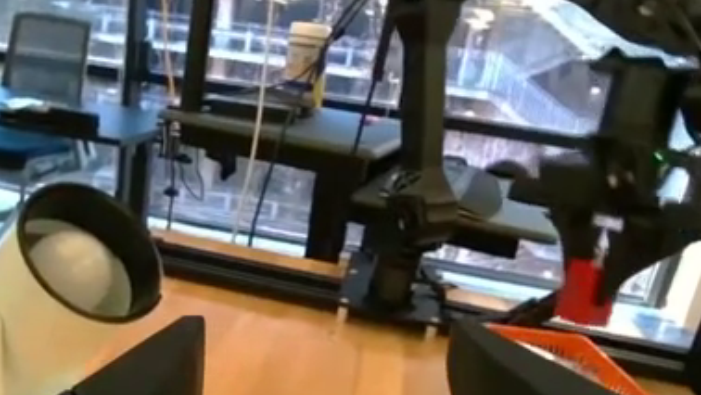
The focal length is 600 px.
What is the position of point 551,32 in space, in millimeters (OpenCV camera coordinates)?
(988, -819, 3226)

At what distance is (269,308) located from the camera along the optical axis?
28.43 inches

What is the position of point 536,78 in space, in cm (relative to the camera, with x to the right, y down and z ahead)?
(93.5, -60.0, 327.5)

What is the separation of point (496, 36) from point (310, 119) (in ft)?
7.05

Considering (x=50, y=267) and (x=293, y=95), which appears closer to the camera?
(x=50, y=267)

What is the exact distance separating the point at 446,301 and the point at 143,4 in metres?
3.04

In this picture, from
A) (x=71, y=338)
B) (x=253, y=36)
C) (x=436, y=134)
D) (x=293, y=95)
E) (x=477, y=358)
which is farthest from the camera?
(x=253, y=36)

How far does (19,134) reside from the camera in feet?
8.43

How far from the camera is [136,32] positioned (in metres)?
3.30

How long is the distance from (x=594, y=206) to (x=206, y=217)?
221.6 centimetres

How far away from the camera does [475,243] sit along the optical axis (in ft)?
3.47

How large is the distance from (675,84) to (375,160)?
2.117ft

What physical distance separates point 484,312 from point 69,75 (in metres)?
2.60

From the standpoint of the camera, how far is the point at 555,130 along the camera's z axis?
3328 mm

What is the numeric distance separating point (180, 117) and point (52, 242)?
84.7cm

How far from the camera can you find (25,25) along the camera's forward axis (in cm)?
282.5

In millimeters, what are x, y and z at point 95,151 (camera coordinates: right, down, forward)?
(-1323, -243, 2987)

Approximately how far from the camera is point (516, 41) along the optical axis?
323.6cm

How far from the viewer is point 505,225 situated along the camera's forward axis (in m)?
1.04

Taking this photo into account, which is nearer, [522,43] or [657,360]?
[657,360]

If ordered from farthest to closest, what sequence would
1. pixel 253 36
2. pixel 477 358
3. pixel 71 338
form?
pixel 253 36
pixel 71 338
pixel 477 358

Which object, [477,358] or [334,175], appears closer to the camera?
[477,358]

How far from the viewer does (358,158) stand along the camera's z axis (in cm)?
111.7
